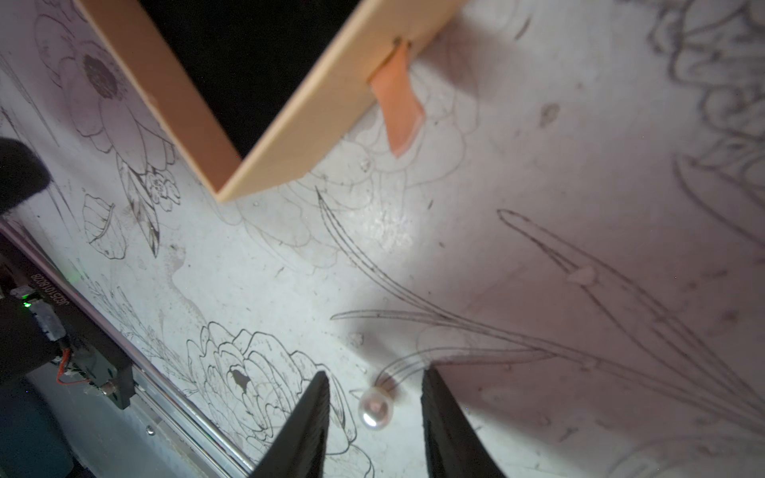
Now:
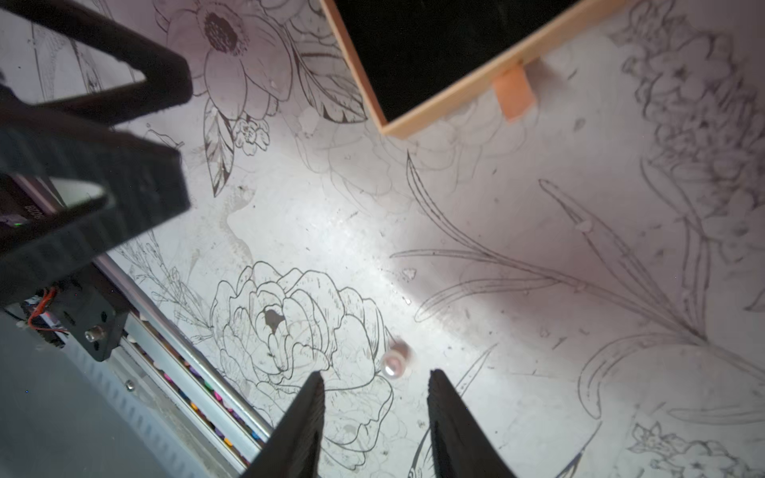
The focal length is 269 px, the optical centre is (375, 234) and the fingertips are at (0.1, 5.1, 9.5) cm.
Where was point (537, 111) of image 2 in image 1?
[475, 103]
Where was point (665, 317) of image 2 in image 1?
[748, 416]
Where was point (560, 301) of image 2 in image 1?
[560, 381]
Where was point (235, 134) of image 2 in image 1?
[149, 190]
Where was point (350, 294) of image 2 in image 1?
[302, 358]
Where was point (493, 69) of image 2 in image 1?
[329, 73]
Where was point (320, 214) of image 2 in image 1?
[248, 272]
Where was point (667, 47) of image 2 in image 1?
out of view
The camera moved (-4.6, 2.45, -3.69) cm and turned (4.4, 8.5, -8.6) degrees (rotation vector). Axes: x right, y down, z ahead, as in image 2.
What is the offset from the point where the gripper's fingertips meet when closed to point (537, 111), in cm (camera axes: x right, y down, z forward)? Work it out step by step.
Match in image 1: (475, 103)
Lens distortion: small
Corrected for the turn = (475, 103) rotated by (-4.4, -8.5, 8.6) degrees = (445, 145)
Shift in x = 445 - 537 = -92 px
Pixels from centre = 445 - 375 = 70 px
Depth = (focal length * move right - pixels from centre * move ahead) / shift = (269 * (-4.6) - 70 * (-3.69)) / (-92) = (-1237.4 - (-258.3)) / (-92) = -979.1 / (-92) = 10.6 cm
Right of the camera ~ 6.3 cm
Down from the camera ~ -4.6 cm
From the fingertips = (right, down, depth) - fingertips = (6.3, -4.6, 10.6) - (0.1, 5.1, 9.5) = (6.2, -9.7, 1.1) cm
Would closing now pinch that exact spot? no
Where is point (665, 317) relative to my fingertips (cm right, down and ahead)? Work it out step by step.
Match in image 1: (748, 416)
Lens distortion: small
Corrected for the turn = (748, 416) rotated by (-4.4, -8.5, 8.6) degrees = (640, 461)
Shift in y = 461 - 317 = 144 px
Pixels from centre = 461 - 234 = 227 px
Depth = (focal length * move down - pixels from centre * move ahead) / shift = (269 * 2.45 - 227 * (-3.69)) / 144 = (659.05 - (-837.63)) / 144 = 1496.68 / 144 = 10.4 cm
Right of the camera ~ 11.2 cm
Down from the camera ~ 3.0 cm
From the fingertips = (right, down, depth) - fingertips = (11.2, 3.0, 10.4) - (0.1, 5.1, 9.5) = (11.1, -2.1, 0.9) cm
Would closing now pinch that exact spot? no
